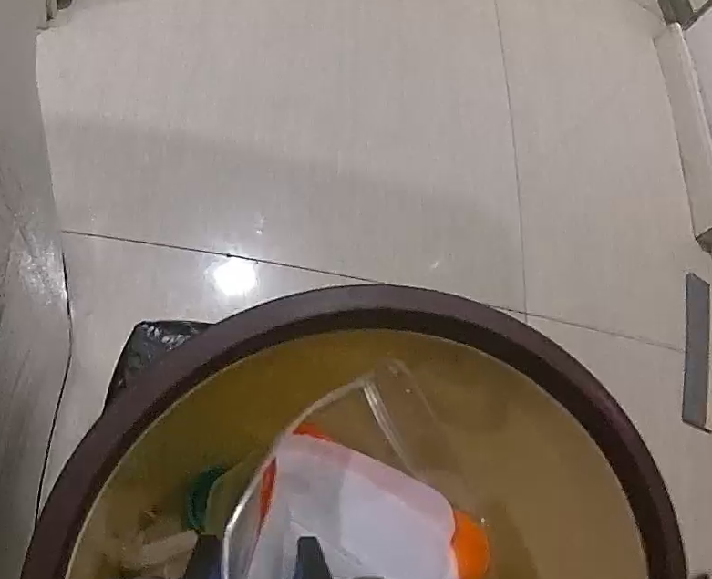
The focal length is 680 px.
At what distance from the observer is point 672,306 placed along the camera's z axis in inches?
39.84

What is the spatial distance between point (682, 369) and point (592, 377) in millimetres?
840

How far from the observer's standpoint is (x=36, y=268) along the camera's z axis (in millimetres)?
460

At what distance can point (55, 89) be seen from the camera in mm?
802

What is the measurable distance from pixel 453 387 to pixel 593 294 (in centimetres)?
74.6

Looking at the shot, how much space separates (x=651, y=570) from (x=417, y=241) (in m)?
0.67

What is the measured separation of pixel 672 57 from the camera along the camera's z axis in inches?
48.02

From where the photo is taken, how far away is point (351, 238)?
0.86 metres

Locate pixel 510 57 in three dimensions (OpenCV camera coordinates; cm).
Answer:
(26.6, -39.4, 108.6)

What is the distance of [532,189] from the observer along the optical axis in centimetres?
99.2

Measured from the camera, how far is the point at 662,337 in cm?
98.2

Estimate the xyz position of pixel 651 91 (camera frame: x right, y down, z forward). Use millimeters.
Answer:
(578, -397, 1200)

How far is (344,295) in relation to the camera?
0.23m

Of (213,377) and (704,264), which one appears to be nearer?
(213,377)

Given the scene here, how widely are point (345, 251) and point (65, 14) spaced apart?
52.3 cm

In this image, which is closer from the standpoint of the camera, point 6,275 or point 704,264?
point 6,275

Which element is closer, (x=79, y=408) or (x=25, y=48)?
(x=25, y=48)

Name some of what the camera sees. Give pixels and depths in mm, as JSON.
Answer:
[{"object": "trash bin", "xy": [607, 406], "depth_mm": 251}]
